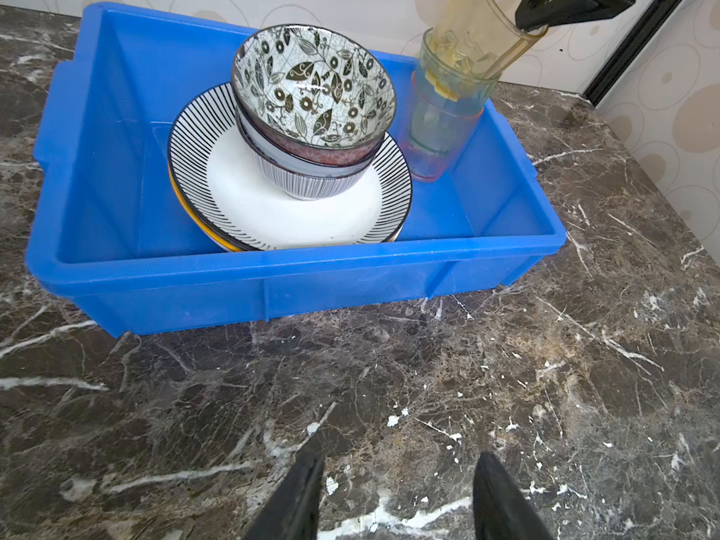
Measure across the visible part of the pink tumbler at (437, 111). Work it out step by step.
Real size ≈ 7.9 cm
Edges: (407, 96), (474, 129)
Size in pixels = √((474 − 407)² + (129 − 96)²) = 75 px
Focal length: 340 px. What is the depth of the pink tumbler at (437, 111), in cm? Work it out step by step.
Depth = focal length × real size ÷ size in pixels = 340 × 7.9 ÷ 75 = 35.8 cm
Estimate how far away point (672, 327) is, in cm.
43.7
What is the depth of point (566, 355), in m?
0.363
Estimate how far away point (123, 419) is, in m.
0.222
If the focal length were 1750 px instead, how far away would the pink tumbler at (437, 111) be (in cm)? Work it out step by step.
Depth = focal length × real size ÷ size in pixels = 1750 × 7.9 ÷ 75 = 184.3 cm
